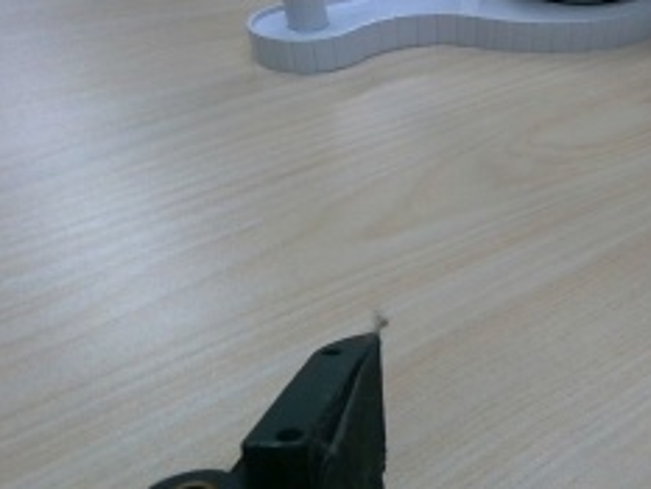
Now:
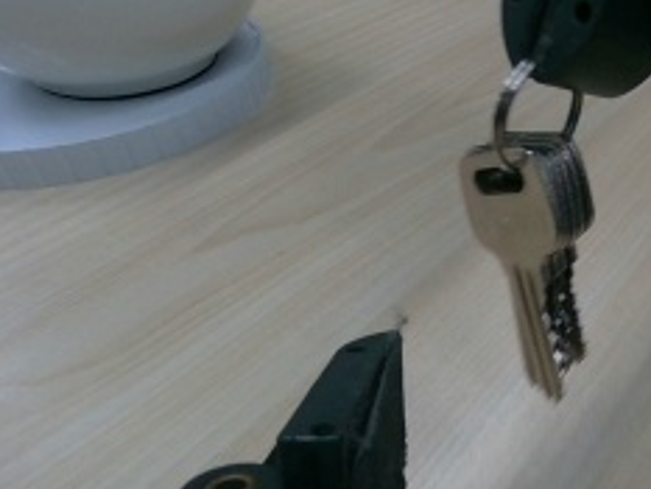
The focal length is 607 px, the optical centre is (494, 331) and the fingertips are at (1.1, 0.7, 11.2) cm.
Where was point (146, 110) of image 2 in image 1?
[592, 12]
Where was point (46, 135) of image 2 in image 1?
[537, 16]
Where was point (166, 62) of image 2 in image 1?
out of view
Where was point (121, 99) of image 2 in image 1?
[575, 4]
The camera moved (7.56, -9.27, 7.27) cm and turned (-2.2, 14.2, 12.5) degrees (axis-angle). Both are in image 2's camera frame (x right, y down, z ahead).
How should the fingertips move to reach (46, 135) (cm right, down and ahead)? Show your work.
Same point in image 1: (537, 16)
Lens distortion: small
With the camera's turn undone = (537, 16) rotated by (2.2, -14.2, -12.5) degrees = (310, -9)
Parallax in x = 310 - 46 = 264 px
Pixels from centre = 310 - 494 = -184 px
Depth = (focal length × move right - pixels from centre × move ahead) / parallax = (607 × 7.56 - (-184) × 7.27) / 264 = (4588.92 - (-1337.68)) / 264 = 5926.6 / 264 = 22.4 cm
Right of the camera ≈ -16.7 cm
Down from the camera ≈ -7.4 cm
From the fingertips = (right, down, depth) - fingertips = (-16.7, -7.4, 22.4) - (1.1, 0.7, 11.2) = (-17.8, -8.1, 11.2) cm
Would the fingertips close on that exact spot? no
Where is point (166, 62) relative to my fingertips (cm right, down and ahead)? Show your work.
Same point in image 1: out of view, so can't triangulate
Estimated depth ≈ 23.2 cm
Right of the camera ≈ -12.7 cm
Down from the camera ≈ -10.4 cm
From the fingertips = (right, down, depth) - fingertips = (-12.7, -10.4, 23.2) - (1.1, 0.7, 11.2) = (-13.8, -11.1, 12.0) cm
Would the fingertips close on that exact spot? no
